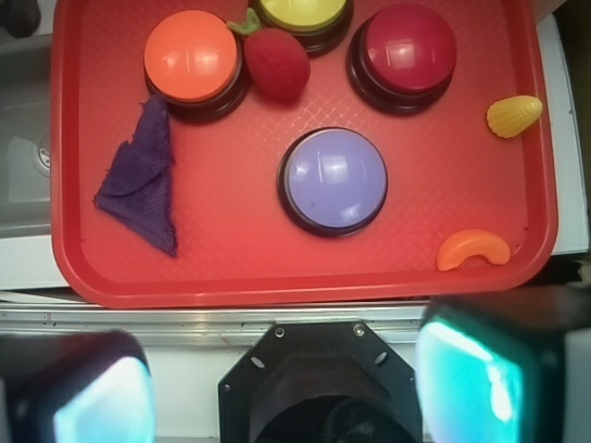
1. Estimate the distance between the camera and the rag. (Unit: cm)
27.0 cm
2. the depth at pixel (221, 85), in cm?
26.7 cm
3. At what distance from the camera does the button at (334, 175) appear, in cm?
26.0 cm
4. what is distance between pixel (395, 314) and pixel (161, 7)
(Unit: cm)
32.3 cm
